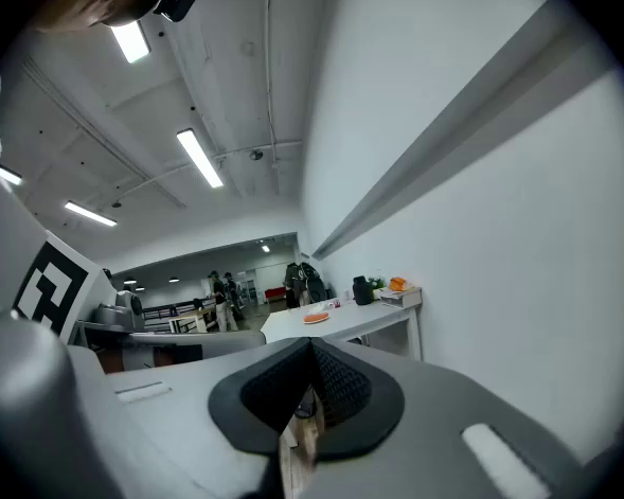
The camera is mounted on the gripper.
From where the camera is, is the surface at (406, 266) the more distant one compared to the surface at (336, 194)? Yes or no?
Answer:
no
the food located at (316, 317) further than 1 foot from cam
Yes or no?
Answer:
yes
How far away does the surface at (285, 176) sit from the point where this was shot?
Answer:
10.0 feet
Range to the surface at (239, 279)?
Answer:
14.7 feet
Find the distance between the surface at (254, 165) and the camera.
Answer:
8.5 feet
